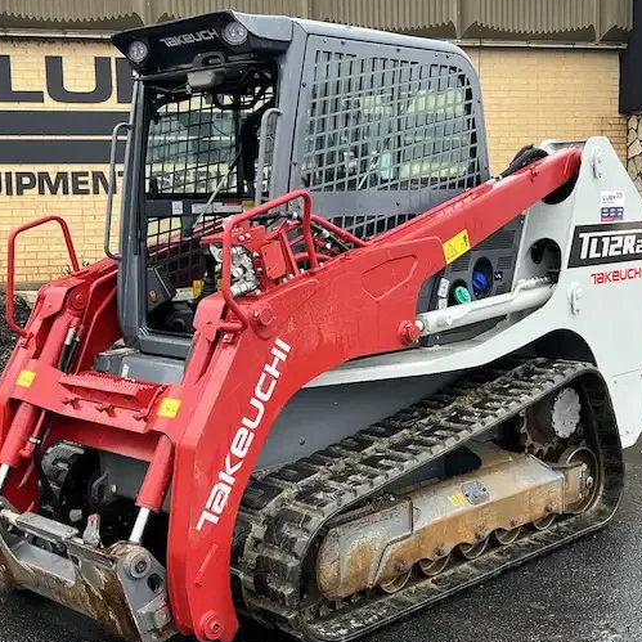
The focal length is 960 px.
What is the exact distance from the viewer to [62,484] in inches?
182

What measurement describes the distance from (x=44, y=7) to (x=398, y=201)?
6.35m

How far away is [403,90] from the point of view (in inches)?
184

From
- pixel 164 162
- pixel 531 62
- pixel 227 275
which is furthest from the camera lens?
pixel 531 62

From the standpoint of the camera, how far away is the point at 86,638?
409 centimetres

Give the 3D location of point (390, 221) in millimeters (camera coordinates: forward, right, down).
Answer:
(4605, 333, -475)

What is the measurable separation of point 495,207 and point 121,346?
197 centimetres

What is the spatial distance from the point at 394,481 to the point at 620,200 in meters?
2.22

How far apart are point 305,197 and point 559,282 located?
6.24 feet

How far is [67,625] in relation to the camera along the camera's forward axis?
4.22 m

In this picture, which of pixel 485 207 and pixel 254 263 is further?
pixel 485 207

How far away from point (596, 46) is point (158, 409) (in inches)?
351

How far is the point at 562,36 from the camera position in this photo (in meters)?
10.9

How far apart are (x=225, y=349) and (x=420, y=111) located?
180 centimetres

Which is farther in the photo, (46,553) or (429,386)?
(429,386)

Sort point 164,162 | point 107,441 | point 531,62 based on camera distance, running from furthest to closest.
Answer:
point 531,62, point 164,162, point 107,441

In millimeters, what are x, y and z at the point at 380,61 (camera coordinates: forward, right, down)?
(4539, 280, -1227)

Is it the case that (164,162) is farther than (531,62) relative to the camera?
No

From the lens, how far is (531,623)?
414 centimetres

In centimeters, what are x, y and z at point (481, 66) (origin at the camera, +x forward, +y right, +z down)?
(1073, 180, -285)

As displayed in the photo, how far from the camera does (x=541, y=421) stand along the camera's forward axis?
5.13 metres

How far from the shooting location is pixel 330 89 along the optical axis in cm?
427

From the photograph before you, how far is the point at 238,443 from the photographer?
3.66 meters
